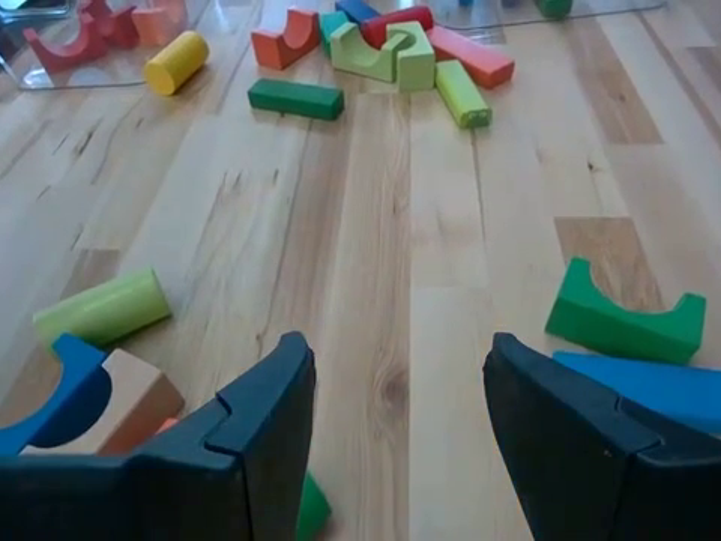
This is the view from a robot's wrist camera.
closer: pixel (x=643, y=471) or the yellow-green cylinder at (x=102, y=307): pixel (x=643, y=471)
3D dist the yellow-green cylinder at (x=102, y=307) to the green arch at (x=622, y=314): 9.8 inches
farther object (the green arch at (x=622, y=314) | pixel (x=38, y=99)): pixel (x=38, y=99)
pixel (x=193, y=332) depth (from camera): 10.2 inches
